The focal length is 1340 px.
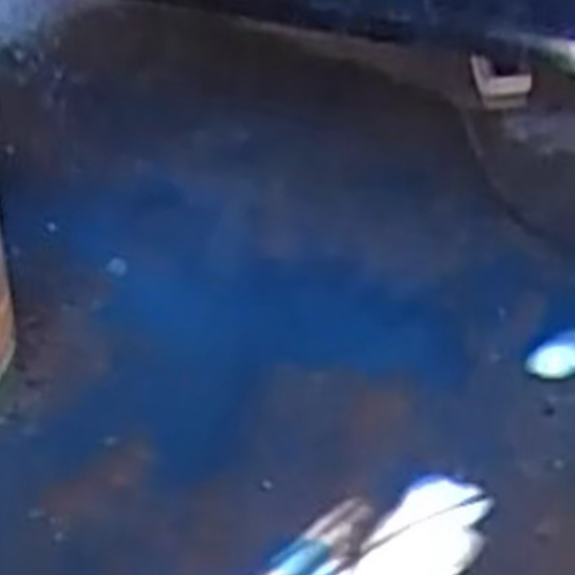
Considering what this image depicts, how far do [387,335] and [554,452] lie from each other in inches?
8.41

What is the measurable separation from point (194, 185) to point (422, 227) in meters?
0.260

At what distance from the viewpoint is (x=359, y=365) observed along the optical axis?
126.3 centimetres

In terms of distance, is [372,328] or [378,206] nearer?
[372,328]

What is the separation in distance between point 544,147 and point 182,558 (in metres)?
0.791

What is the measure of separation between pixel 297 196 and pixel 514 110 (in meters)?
0.336

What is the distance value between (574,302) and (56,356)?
51.7cm

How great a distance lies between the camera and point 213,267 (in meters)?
1.403

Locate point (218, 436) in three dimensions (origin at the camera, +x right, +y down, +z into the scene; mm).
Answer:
(-61, 133, 1188)

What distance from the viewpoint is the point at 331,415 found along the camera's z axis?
46.74 inches

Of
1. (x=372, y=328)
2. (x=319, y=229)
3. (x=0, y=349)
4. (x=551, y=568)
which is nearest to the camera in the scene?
(x=551, y=568)

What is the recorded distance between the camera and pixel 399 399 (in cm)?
121.1

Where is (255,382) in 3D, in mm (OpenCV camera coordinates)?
(-30, 88, 1238)

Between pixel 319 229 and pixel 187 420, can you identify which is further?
pixel 319 229

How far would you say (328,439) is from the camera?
1.166 meters

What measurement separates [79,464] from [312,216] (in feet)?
1.373

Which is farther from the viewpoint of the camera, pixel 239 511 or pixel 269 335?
pixel 269 335

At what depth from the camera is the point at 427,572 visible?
42.01 inches

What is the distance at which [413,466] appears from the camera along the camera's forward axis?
1.159 metres

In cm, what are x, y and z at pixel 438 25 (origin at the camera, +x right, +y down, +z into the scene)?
(12.7, -22.2, 117.0)

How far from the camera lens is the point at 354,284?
1.396m

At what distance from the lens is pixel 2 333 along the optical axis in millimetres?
1194

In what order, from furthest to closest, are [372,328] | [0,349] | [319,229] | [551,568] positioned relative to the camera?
[319,229]
[372,328]
[0,349]
[551,568]
